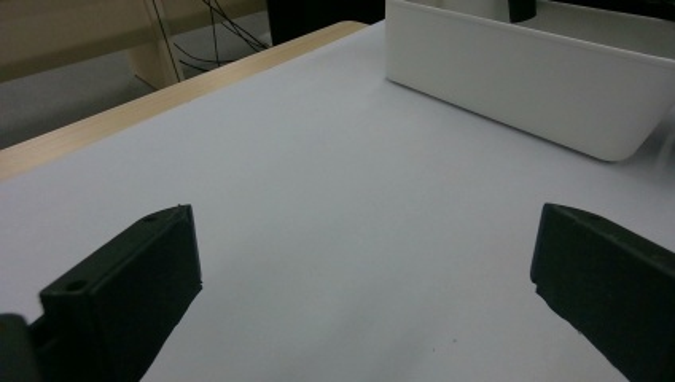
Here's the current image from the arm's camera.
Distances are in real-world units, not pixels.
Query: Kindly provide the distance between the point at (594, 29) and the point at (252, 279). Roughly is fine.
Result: 413 millimetres
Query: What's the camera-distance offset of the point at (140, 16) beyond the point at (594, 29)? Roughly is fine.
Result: 1062 millimetres
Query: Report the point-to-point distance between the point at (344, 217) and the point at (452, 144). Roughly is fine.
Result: 145 millimetres
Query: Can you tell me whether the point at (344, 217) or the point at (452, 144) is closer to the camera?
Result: the point at (344, 217)
